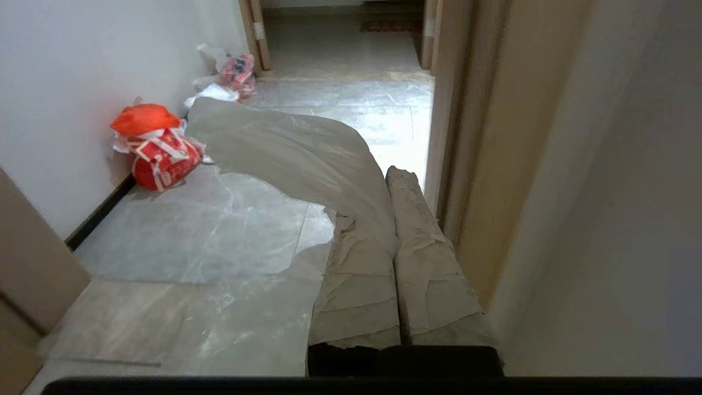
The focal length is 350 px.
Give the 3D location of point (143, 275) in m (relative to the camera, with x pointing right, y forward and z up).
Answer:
(-0.642, 1.097, -0.229)

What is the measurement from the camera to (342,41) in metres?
2.93

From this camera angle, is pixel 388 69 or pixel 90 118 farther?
pixel 388 69

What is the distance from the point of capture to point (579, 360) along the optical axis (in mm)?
424

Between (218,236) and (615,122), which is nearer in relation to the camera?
(615,122)

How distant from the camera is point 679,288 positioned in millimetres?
287

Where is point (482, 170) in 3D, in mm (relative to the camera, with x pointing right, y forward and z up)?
(154, 418, 35)

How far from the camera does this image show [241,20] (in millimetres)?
2114

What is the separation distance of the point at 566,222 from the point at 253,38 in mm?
2272

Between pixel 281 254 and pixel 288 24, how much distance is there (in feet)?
9.92

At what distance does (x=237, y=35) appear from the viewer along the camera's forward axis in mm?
2118

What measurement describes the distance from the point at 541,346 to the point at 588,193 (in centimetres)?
25.1

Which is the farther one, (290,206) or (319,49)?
(319,49)

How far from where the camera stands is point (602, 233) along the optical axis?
0.38 metres

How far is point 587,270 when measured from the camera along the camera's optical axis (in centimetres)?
41.1

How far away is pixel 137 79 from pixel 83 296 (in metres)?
0.92

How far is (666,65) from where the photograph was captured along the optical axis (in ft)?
0.98
